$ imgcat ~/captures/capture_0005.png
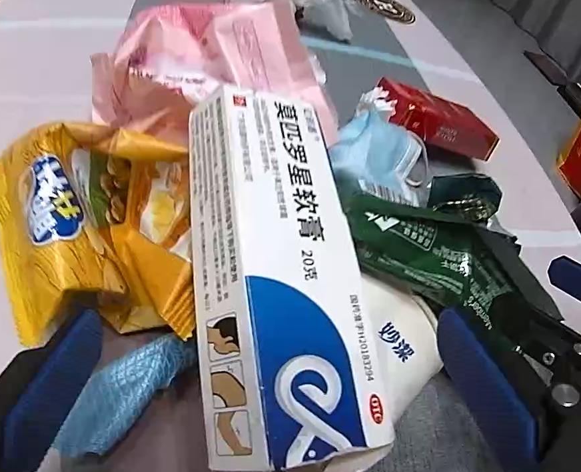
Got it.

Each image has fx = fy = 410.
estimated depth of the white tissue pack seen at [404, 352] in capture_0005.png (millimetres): 158
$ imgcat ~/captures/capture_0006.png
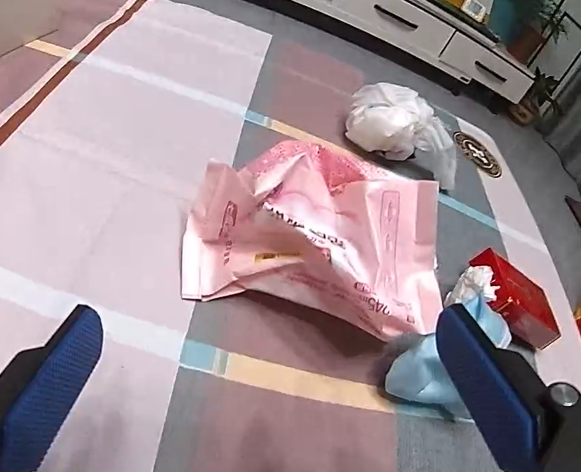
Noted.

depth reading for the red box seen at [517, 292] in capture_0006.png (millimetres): 270
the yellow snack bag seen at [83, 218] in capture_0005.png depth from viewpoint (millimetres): 130
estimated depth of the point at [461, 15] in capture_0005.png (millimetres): 1723
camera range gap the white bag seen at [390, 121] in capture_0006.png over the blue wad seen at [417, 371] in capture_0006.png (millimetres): 128
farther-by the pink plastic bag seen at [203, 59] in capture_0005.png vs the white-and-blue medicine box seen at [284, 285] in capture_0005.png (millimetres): 67
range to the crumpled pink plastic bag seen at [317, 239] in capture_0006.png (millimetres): 184
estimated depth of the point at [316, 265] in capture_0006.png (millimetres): 187
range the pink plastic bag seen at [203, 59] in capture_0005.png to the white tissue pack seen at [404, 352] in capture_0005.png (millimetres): 163
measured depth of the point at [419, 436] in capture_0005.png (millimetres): 178
